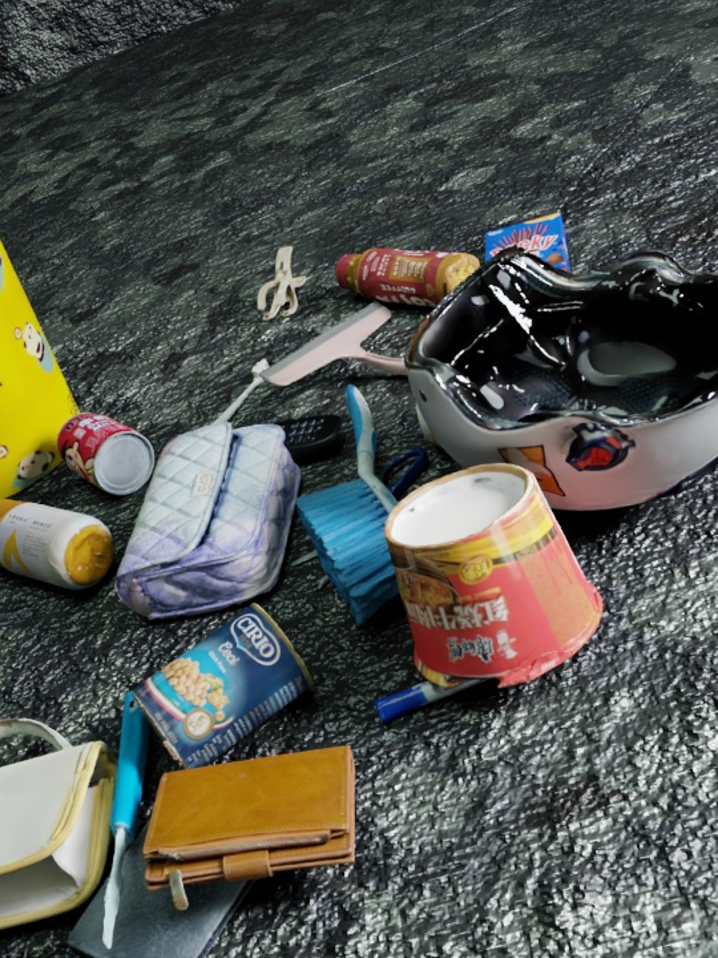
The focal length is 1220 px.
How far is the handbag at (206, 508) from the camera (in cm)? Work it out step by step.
Edges: (208, 425), (206, 612)
Real span parallel to the image plane ≈ 16.3 cm
Span in the image = sqrt((208 - 206)^2 + (612 - 425)^2) = 187 px
Depth = focal length * real span / span in the image = 1220 * 16.3 / 187 = 106.3 cm
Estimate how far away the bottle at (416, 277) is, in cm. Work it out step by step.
Edges: (336, 263), (475, 271)
Real span parallel to the image plane ≈ 15.0 cm
Span in the image = sqrt((475 - 336)^2 + (271 - 263)^2) = 139 px
Depth = focal length * real span / span in the image = 1220 * 15.0 / 139 = 131.7 cm
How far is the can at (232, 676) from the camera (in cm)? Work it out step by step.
Edges: (158, 734), (290, 641)
Real span parallel to the image plane ≈ 11.6 cm
Span in the image = sqrt((290 - 158)^2 + (734 - 641)^2) = 161 px
Depth = focal length * real span / span in the image = 1220 * 11.6 / 161 = 87.9 cm
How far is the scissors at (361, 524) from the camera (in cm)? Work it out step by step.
Edges: (296, 511), (430, 454)
Real span parallel to the image plane ≈ 12.3 cm
Span in the image = sqrt((430 - 296)^2 + (511 - 454)^2) = 146 px
Depth = focal length * real span / span in the image = 1220 * 12.3 / 146 = 102.8 cm
